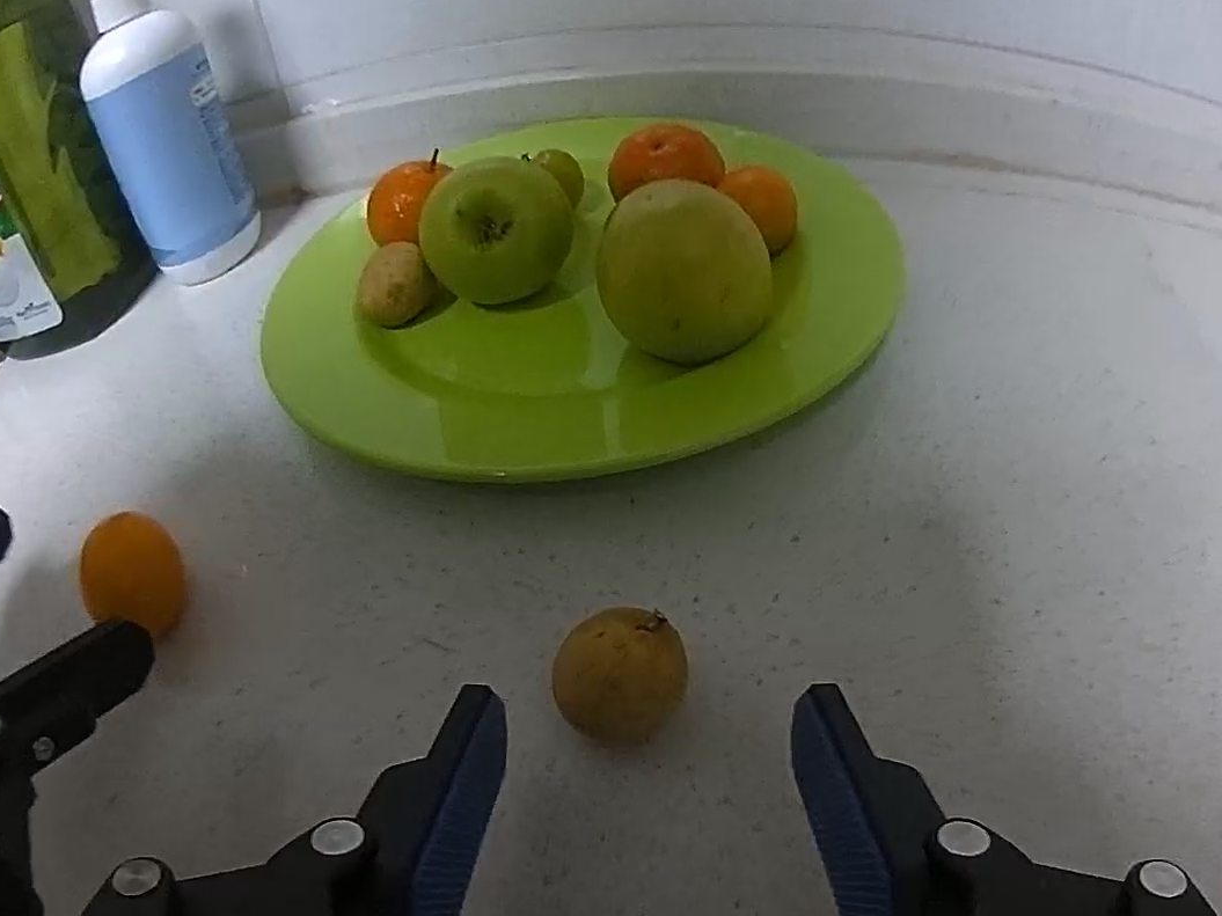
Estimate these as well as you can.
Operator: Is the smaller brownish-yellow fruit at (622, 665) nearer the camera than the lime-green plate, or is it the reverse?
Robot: Going with the smaller brownish-yellow fruit.
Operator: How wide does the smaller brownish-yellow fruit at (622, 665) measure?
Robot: Around 0.03 meters across.
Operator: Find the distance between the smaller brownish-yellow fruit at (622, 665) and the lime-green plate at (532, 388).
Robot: Straight line: 0.10 meters.
